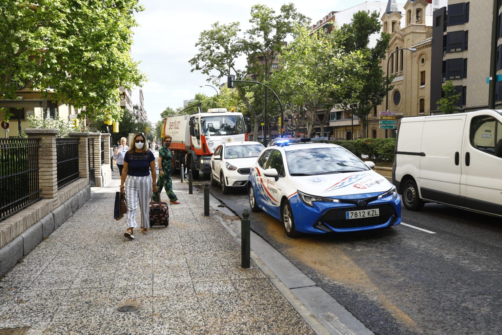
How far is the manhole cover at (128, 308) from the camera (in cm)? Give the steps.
Opposite edges: (115, 308), (138, 307)
True size ≈ 22.1 cm
Size in the image = √((138 - 115)² + (308 - 307)²) = 23 px
Focal length ≈ 440 px
Depth = focal length × true size / size in the image = 440 × 22.1 / 23 = 422.8 cm
